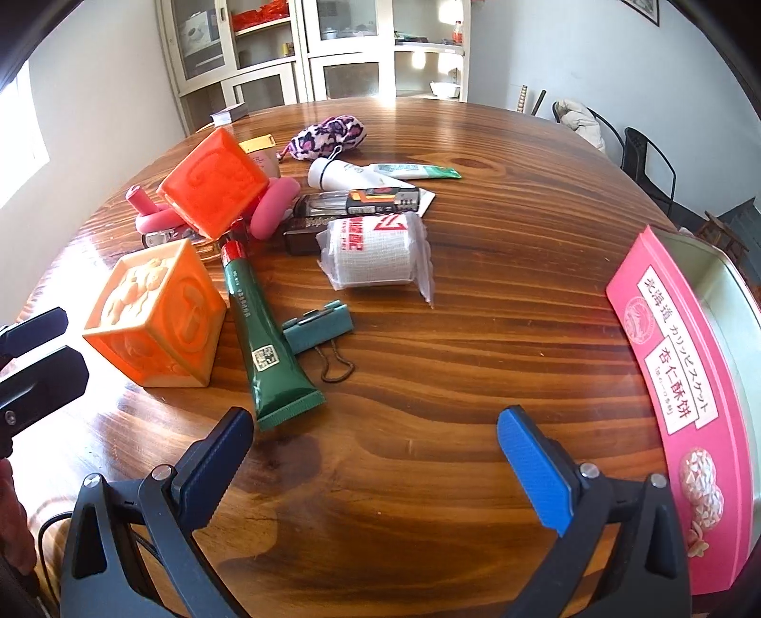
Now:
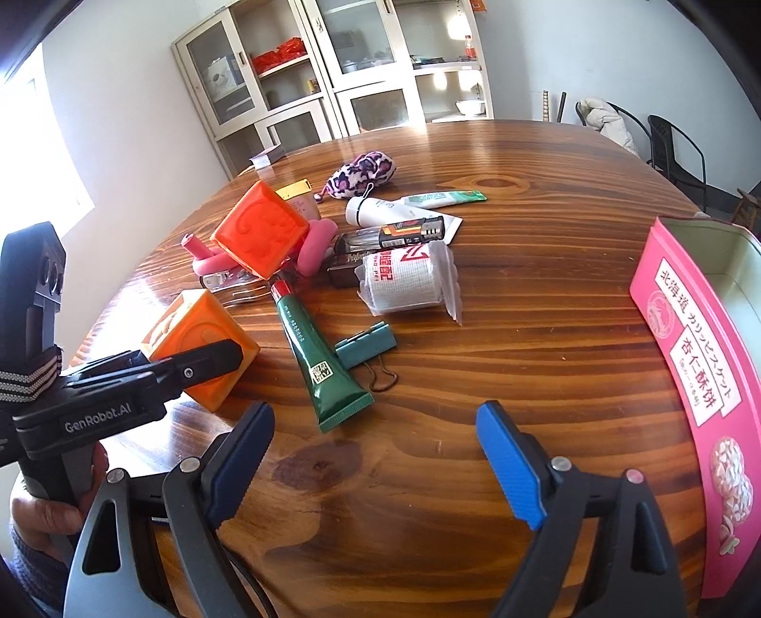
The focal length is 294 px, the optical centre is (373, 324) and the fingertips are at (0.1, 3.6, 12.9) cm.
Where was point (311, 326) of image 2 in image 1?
[259, 300]
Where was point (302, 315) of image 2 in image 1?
[251, 285]
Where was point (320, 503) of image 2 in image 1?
[275, 510]
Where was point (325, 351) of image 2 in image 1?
[272, 331]
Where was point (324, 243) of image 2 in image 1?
[283, 204]
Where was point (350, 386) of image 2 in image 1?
[296, 378]
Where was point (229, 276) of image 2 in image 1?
[174, 236]
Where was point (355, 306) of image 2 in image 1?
[312, 277]
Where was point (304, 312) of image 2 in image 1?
[253, 281]
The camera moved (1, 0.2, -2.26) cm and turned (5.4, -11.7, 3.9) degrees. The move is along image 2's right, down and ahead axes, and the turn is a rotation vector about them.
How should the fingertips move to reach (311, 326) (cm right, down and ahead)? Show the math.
In image 1: (259, 300)
Lens distortion: too large to triangulate
Depth by eye ≈ 17.2 cm
Right of the camera = (x − centre x) × depth ÷ focal length = (311 − 373) × 17.2 ÷ 294 = -3.6 cm
Down from the camera = (y − centre y) × depth ÷ focal length = (326 − 324) × 17.2 ÷ 294 = 0.1 cm
From the fingertips = (right, down, depth) − fingertips = (-3.6, 0.1, 17.2) − (0.1, 3.6, 12.9) = (-3.7, -3.5, 4.3) cm
Between the fingers? no
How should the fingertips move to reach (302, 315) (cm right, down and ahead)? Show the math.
In image 1: (251, 285)
Lens distortion: too large to triangulate
Depth by eye ≈ 17.9 cm
Right of the camera = (x − centre x) × depth ÷ focal length = (302 − 373) × 17.9 ÷ 294 = -4.3 cm
Down from the camera = (y − centre y) × depth ÷ focal length = (315 − 324) × 17.9 ÷ 294 = -0.5 cm
From the fingertips = (right, down, depth) − fingertips = (-4.3, -0.5, 17.9) − (0.1, 3.6, 12.9) = (-4.4, -4.1, 5.0) cm
Between the fingers? no
